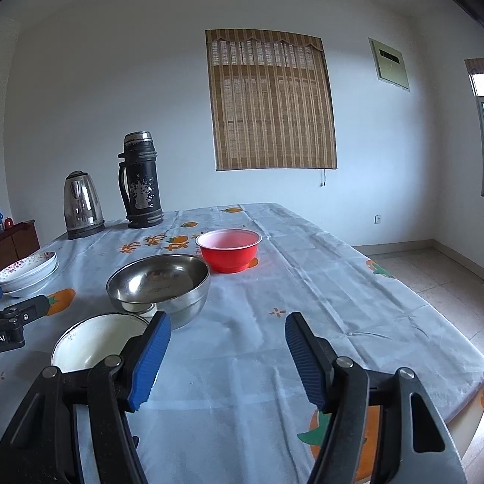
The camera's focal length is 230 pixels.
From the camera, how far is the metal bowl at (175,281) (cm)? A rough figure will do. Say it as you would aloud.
twenty-nine centimetres

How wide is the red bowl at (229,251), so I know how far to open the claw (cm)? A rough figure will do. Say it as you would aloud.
nine centimetres

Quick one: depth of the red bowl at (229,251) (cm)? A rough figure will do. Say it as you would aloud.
thirty-six centimetres

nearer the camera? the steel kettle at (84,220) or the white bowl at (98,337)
the white bowl

